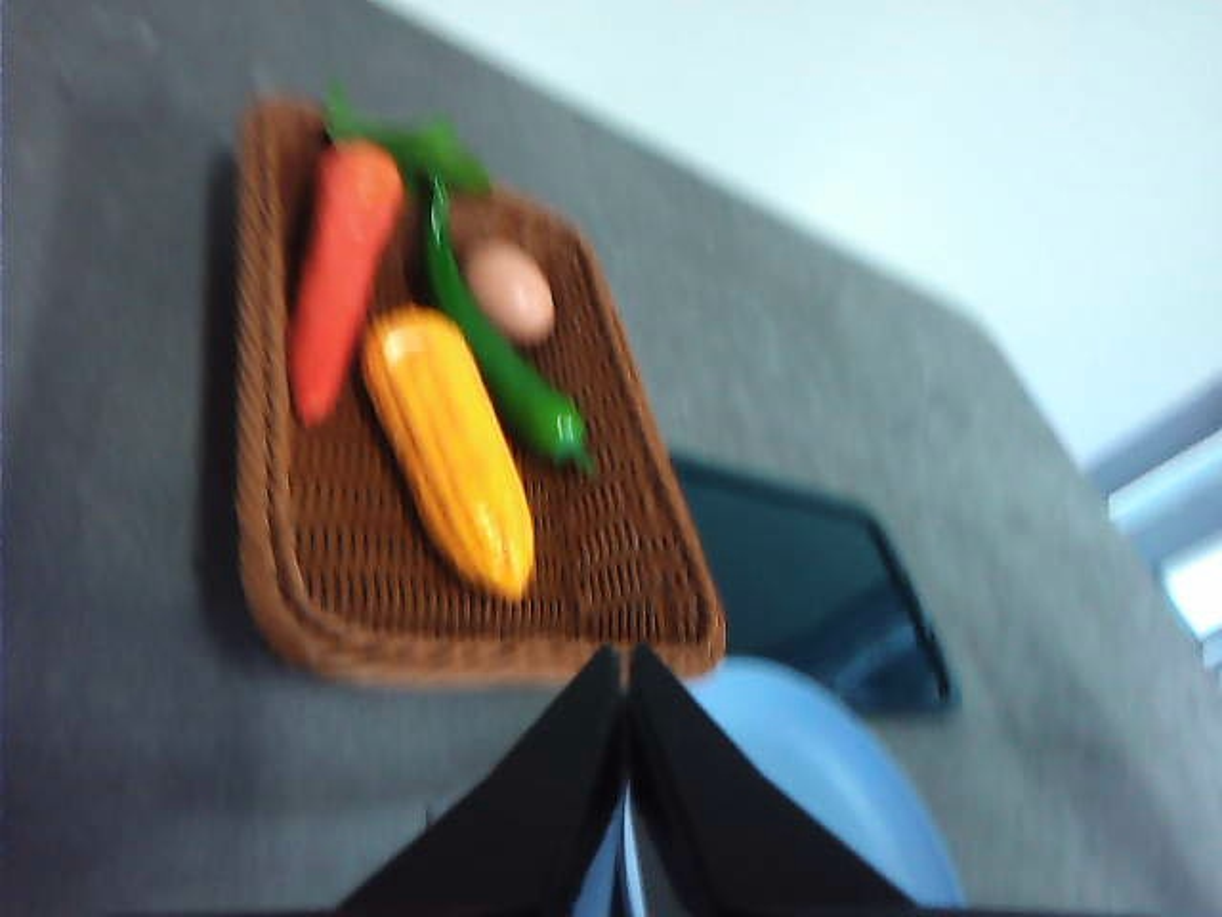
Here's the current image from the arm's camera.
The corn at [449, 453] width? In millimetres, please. Around 43 millimetres, I'd say.
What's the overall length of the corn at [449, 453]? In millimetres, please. I'd put the corn at [449, 453] at 139 millimetres.
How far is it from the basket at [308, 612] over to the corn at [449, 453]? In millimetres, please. It comes to 106 millimetres.
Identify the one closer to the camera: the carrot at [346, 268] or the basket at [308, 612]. Pretty sure it's the basket.
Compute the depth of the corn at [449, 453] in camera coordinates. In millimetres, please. Roughly 346 millimetres.
